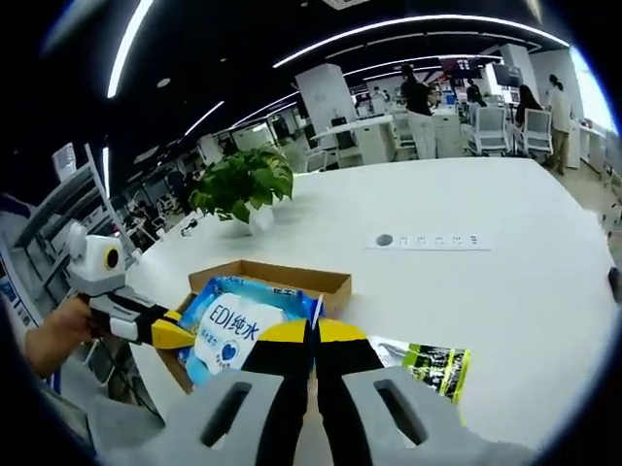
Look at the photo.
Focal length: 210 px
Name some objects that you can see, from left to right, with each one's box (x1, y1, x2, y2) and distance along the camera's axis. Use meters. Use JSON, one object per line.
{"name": "white office chair", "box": [151, 194, 170, 228], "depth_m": 4.300}
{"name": "brown cardboard box", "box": [158, 260, 352, 392], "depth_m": 0.356}
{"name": "green potted plant", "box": [190, 147, 294, 224], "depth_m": 0.579}
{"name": "white desk", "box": [311, 115, 393, 140], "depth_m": 2.668}
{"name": "white office chair", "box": [357, 104, 369, 119], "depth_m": 4.664}
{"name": "white office chair", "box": [372, 96, 386, 116], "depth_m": 4.326}
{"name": "white office chair", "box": [392, 112, 415, 149], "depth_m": 2.478}
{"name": "white desk", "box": [432, 105, 457, 116], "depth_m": 2.319}

